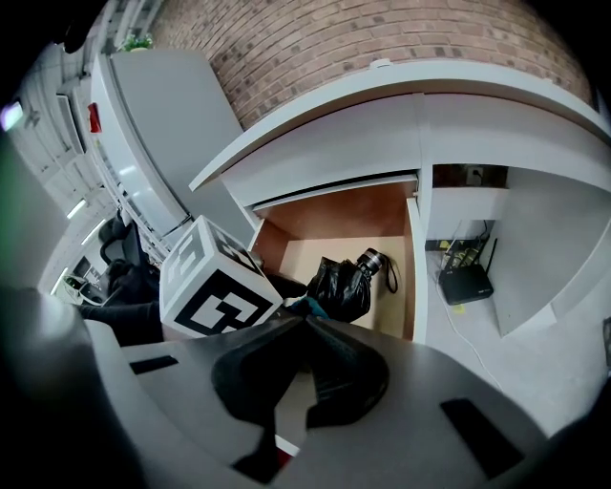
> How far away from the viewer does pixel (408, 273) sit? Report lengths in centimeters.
It's 17.8 centimeters away.
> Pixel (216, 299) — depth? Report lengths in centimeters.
About 8.2 centimeters from the camera.
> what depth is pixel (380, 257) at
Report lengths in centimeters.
I'd estimate 20.6 centimeters.
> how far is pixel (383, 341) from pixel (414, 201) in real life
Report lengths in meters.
Looks like 0.175 meters.
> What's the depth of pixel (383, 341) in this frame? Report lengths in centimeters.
The camera is 6.5 centimeters from pixel (383, 341).
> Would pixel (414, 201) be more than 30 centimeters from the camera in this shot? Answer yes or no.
No.
